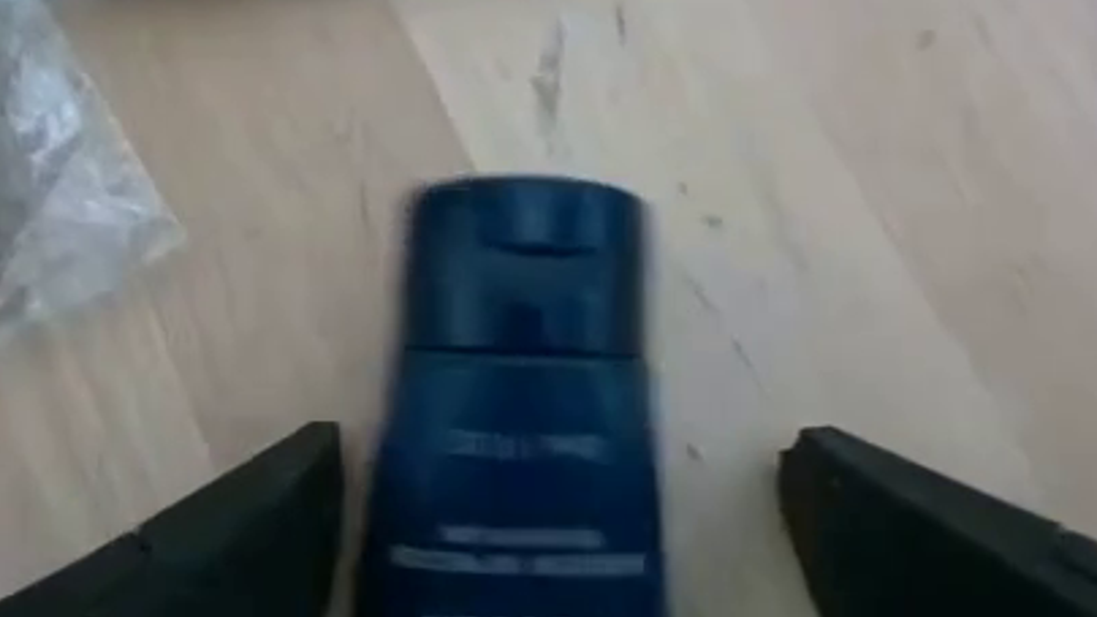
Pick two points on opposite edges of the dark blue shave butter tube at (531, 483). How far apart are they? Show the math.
True size ≈ 2.8 cm
Endpoints: (373, 483), (655, 483)
Apparent size = 655 - 373 = 282 px
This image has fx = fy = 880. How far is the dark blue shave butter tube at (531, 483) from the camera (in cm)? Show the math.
Depth = focal length · true size / apparent size = 880 · 2.8 / 282 = 8.7 cm
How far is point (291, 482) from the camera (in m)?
0.087
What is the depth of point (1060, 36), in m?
0.123
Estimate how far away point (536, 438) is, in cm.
8.5
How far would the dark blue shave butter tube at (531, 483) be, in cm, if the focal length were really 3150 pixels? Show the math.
Depth = focal length · true size / apparent size = 3150 · 2.8 / 282 = 31.3 cm
